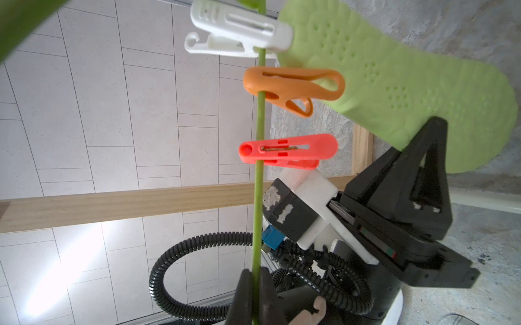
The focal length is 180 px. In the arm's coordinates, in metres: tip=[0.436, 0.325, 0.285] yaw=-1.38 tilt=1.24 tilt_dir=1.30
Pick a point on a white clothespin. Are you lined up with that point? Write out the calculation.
White clothespin: pixel (243, 31)
Where the gripper would land if it went straight down: (386, 246)
Error right in the image: about -0.007 m
Error up in the image: about 0.121 m
Image right, in the arm's axes = (cos(yaw), sin(yaw)) = (cos(-1.38), sin(-1.38)) = (0.190, -0.982)
Image up, in the arm's axes = (-sin(yaw), cos(yaw)) = (0.982, 0.190)
Move = error right * image right + error up * image up = -0.007 * (0.190, -0.982) + 0.121 * (0.982, 0.190) = (0.117, 0.030) m
Goal = tip + move = (0.436, 0.325) + (0.117, 0.030) = (0.553, 0.355) m
Length of the move = sqrt(0.117^2 + 0.030^2) = 0.121 m
Lined up (within 0.02 m)? 0.121 >= 0.02, so no
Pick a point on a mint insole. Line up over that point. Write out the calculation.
Mint insole: pixel (406, 85)
Where the gripper would land if it went straight down: (386, 246)
Error right in the image: about 0.009 m
Error up in the image: about 0.104 m
Image right, in the arm's axes = (cos(yaw), sin(yaw)) = (cos(-1.38), sin(-1.38)) = (0.190, -0.982)
Image up, in the arm's axes = (-sin(yaw), cos(yaw)) = (0.982, 0.190)
Move = error right * image right + error up * image up = 0.009 * (0.190, -0.982) + 0.104 * (0.982, 0.190) = (0.104, 0.011) m
Goal = tip + move = (0.436, 0.325) + (0.104, 0.011) = (0.540, 0.336) m
Length of the move = sqrt(0.104^2 + 0.011^2) = 0.105 m
Already lined up (within 0.02 m)? 0.105 >= 0.02, so no
